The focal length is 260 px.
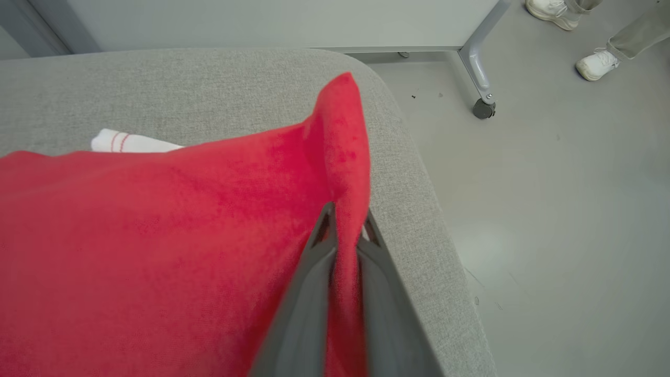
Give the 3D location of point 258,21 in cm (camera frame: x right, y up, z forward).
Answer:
(-15.6, 33.4, 51.4)

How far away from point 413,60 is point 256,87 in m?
0.71

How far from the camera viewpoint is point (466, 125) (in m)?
0.70

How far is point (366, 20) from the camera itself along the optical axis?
0.58 meters

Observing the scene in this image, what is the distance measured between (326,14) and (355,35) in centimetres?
8.9

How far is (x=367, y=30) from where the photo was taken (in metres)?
0.60

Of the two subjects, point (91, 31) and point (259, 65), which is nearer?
point (259, 65)

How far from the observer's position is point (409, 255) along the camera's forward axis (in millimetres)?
190

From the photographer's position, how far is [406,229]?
0.651 ft

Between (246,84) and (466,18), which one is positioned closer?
(246,84)

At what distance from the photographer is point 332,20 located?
1.835 feet

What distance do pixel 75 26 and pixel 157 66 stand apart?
0.42 metres

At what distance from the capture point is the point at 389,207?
203 millimetres

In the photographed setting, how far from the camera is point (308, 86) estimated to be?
22.3 cm

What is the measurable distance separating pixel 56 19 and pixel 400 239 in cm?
63.4

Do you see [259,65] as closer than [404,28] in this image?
Yes

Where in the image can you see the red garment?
(183, 236)

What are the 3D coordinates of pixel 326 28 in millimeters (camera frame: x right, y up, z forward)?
(-21, 354, 571)
